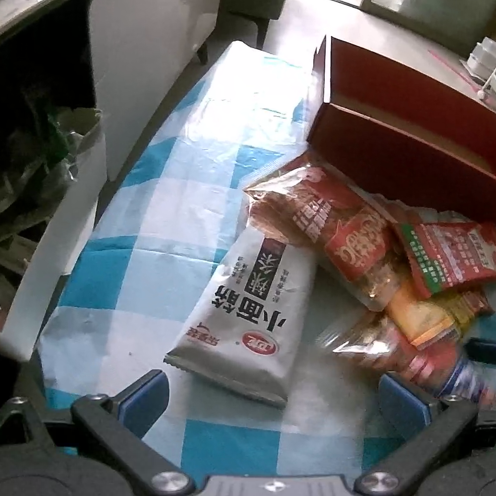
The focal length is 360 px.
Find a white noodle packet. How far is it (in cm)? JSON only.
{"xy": [240, 336], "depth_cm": 20.2}
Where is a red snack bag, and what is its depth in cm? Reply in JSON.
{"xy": [448, 254], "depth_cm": 24.7}
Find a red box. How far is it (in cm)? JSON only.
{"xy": [410, 139], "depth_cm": 24.6}
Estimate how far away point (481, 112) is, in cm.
36.4
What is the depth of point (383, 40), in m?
1.227
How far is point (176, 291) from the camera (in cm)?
22.0
